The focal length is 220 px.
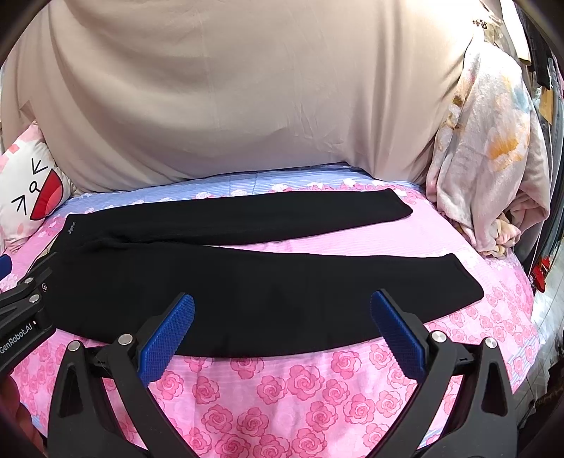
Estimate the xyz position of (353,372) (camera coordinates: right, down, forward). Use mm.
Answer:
(74, 146, 184)

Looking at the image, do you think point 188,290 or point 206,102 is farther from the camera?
point 206,102

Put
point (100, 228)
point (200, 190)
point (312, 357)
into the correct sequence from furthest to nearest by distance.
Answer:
point (200, 190), point (100, 228), point (312, 357)

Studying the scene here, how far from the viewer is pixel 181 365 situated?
182 millimetres

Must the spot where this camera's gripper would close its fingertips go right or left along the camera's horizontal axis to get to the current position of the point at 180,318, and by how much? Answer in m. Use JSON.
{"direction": "left", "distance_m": 0.053}

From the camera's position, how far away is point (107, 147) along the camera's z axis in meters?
0.358

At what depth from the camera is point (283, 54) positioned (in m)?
0.314

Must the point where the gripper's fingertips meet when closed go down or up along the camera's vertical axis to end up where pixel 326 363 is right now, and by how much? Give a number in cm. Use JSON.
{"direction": "down", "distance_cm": 10.1}

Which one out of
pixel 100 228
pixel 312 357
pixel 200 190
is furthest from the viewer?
pixel 200 190

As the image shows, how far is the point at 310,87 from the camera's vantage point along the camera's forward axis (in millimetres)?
374

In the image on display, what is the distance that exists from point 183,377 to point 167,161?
1.502ft

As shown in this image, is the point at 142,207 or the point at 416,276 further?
the point at 142,207

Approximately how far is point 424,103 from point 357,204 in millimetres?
317

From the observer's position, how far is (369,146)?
1.653 ft

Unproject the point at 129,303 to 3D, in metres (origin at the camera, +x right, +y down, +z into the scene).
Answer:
(-0.215, 0.101, 0.240)

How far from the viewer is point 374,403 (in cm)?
14.8

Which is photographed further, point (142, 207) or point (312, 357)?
point (142, 207)

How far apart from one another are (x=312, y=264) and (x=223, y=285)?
12.5 cm

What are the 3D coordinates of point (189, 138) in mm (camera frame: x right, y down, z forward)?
(-209, -211, 429)

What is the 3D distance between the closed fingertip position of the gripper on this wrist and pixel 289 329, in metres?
0.119

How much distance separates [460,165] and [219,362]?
0.604 meters

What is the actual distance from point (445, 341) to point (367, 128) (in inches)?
20.68

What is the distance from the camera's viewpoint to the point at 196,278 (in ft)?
0.920

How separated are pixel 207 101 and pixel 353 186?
1.299 feet

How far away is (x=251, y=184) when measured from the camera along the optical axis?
505 millimetres

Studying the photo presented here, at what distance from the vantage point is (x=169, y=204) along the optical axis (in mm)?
408

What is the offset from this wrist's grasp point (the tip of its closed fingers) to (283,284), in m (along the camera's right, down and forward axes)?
(0.001, 0.031, 0.145)
